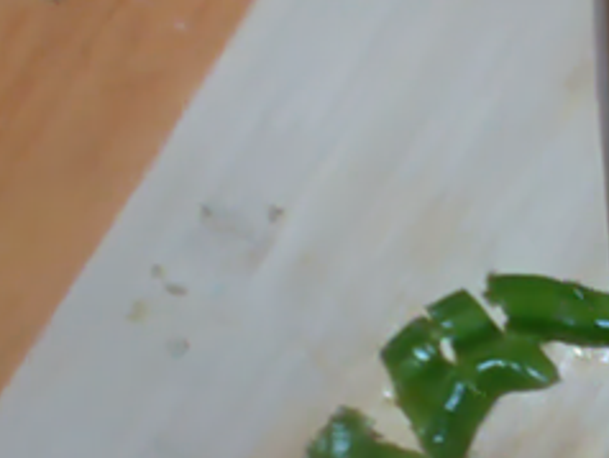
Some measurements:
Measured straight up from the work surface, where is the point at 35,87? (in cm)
0.0 cm.

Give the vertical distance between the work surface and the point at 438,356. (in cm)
1.6 cm.

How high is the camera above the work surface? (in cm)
28.3 cm.

